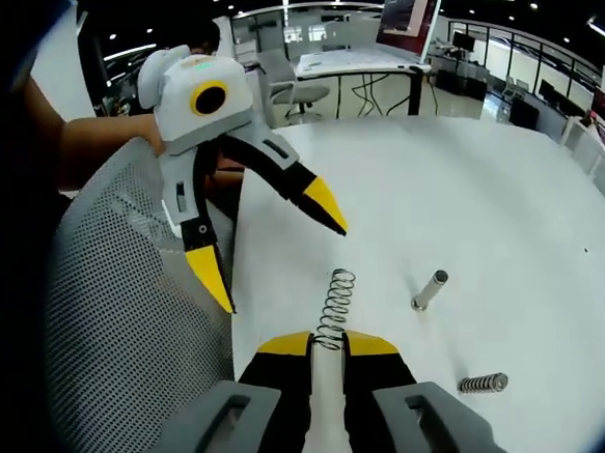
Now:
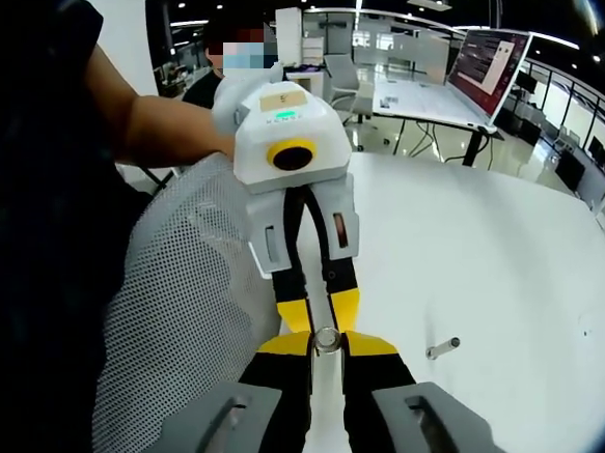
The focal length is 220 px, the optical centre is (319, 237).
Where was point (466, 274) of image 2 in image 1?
[436, 209]
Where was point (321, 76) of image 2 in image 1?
[255, 74]
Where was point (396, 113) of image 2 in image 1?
[321, 72]
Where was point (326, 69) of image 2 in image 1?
[259, 67]
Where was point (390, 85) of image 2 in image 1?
[316, 56]
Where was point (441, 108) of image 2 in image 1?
[369, 60]
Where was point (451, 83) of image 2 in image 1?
[379, 42]
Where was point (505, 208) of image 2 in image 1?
[462, 144]
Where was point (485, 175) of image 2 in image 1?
[434, 120]
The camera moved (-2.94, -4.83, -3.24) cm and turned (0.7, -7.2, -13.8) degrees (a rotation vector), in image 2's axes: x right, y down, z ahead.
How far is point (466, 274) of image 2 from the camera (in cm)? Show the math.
Same point in image 1: (436, 209)
Lens distortion: too large to triangulate
Estimated depth ~ 27.4 cm
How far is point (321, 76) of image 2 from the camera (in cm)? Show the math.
Same point in image 1: (255, 74)
Lens distortion: too large to triangulate
Estimated depth ~ 152.9 cm
